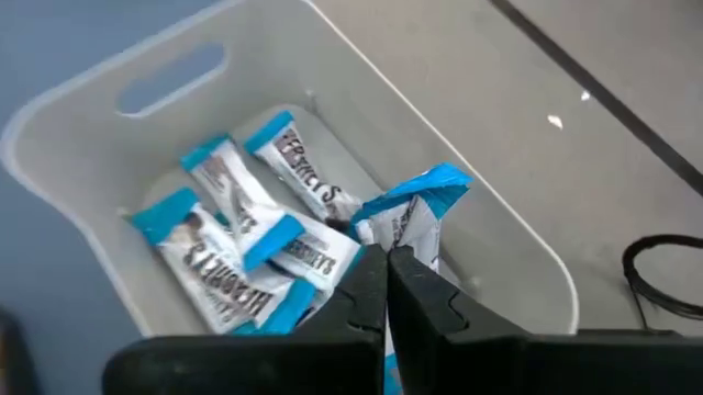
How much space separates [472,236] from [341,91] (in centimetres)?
9.5

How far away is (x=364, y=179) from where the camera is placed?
21.6 centimetres

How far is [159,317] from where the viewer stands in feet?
0.52

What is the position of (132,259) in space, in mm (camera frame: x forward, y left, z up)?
(167, 104, -27)

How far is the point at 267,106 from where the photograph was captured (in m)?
0.21

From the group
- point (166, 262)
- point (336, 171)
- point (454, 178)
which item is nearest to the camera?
point (454, 178)

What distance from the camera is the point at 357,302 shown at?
0.07 metres

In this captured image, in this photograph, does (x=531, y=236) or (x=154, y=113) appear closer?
(x=531, y=236)

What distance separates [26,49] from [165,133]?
0.15 m

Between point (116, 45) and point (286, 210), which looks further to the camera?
point (116, 45)

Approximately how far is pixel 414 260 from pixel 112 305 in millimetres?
186

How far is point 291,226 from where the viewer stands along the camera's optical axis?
17.5cm

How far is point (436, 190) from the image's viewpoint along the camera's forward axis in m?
0.12

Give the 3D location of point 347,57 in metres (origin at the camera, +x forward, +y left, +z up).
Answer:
(0.159, 0.003, 0.064)

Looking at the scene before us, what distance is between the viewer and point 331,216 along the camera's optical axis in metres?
0.19

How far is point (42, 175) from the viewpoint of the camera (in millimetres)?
140

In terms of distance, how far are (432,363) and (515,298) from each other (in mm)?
97
